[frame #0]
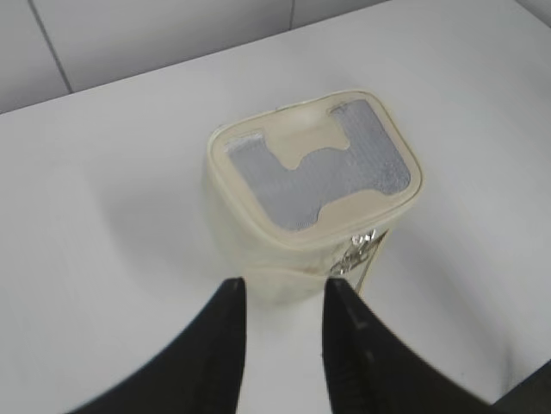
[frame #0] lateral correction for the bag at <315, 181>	right
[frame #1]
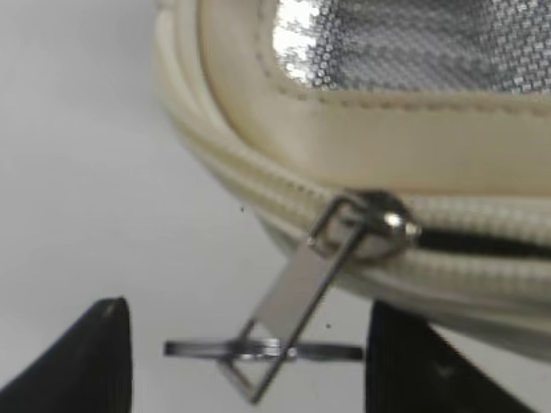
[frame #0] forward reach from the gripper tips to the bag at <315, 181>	233 millimeters
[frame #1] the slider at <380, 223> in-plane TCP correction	right 16 millimeters; up 40 millimeters
